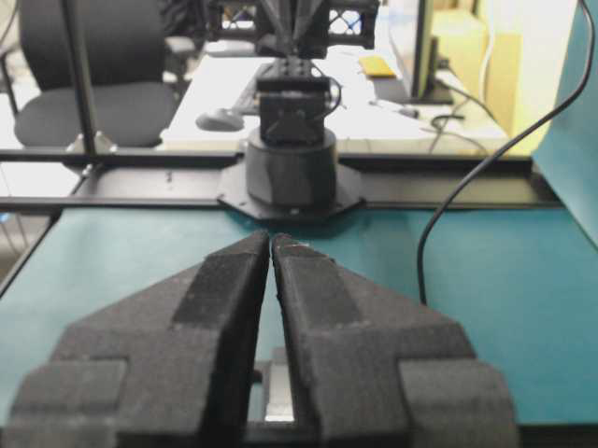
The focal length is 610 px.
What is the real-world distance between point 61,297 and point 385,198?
448 mm

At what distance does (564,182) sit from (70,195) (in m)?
0.687

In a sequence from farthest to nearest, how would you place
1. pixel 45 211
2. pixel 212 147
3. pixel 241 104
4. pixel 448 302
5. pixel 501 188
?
pixel 241 104 > pixel 212 147 > pixel 501 188 > pixel 45 211 > pixel 448 302

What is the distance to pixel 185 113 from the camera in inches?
47.24

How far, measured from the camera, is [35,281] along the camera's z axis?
654mm

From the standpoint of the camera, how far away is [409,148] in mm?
1117

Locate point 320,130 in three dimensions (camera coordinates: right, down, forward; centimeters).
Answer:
(3.0, -12.6, 74.8)

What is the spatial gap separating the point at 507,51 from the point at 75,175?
59.17 inches

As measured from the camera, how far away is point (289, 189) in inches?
30.18

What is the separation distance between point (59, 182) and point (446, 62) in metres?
1.130

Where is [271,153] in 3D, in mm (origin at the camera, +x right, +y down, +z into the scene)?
(-29, -96, 746)

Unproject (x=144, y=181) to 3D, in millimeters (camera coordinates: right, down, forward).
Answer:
(-218, -73, 875)

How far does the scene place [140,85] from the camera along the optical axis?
2064 millimetres

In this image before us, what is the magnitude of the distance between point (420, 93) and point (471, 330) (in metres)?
0.771

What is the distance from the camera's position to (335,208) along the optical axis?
2.583ft

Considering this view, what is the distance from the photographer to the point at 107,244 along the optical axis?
0.725 meters

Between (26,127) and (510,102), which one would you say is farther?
(510,102)

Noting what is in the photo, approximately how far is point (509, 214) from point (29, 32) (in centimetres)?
173.7

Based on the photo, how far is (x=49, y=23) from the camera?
6.461ft

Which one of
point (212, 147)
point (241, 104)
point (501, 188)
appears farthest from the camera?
point (241, 104)

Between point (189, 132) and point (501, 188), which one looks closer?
point (501, 188)

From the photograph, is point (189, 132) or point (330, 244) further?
point (189, 132)

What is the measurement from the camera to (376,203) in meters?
0.833
